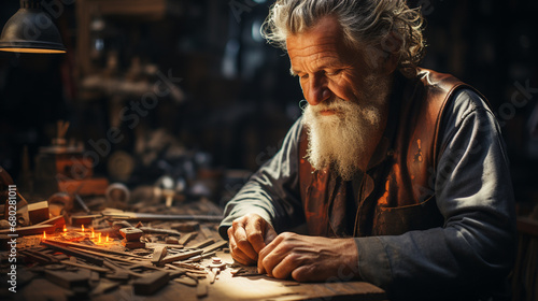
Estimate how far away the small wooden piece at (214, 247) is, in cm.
244.4
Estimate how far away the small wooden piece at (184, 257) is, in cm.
218.8
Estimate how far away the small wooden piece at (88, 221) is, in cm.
270.3
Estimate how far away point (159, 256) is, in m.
2.15
